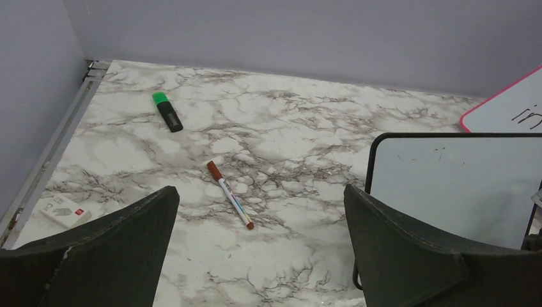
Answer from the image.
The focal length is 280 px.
deeper of point [445, 172] and point [321, 169]: point [321, 169]
deeper of point [296, 106] and point [259, 253]: point [296, 106]
deeper of point [105, 95] and point [252, 63]: point [252, 63]
